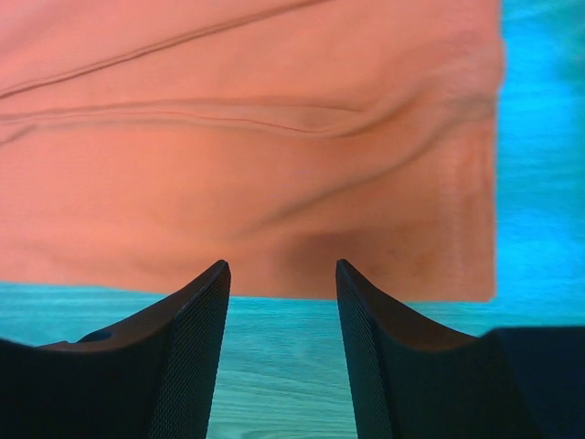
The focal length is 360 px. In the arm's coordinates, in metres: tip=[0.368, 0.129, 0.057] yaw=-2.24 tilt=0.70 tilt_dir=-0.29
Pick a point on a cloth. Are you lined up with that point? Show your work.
Cloth: pixel (277, 137)
Going straight down, the gripper lands at: (305, 243)
Gap right in the picture: about -0.013 m
Gap up in the picture: about 0.052 m
Picture right, in the arm's axes = (cos(yaw), sin(yaw)) = (cos(-2.24), sin(-2.24)) = (-0.620, -0.784)
Picture up, in the arm's axes = (-sin(yaw), cos(yaw)) = (0.784, -0.620)
Move = gap right * picture right + gap up * picture up = -0.013 * (-0.620, -0.784) + 0.052 * (0.784, -0.620) = (0.049, -0.022) m
Target = tip + move = (0.368, 0.129) + (0.049, -0.022) = (0.417, 0.107) m
Length of the move = sqrt(0.049^2 + (-0.022)^2) = 0.054 m
Lined up (within 0.02 m)? 0.054 >= 0.02, so no
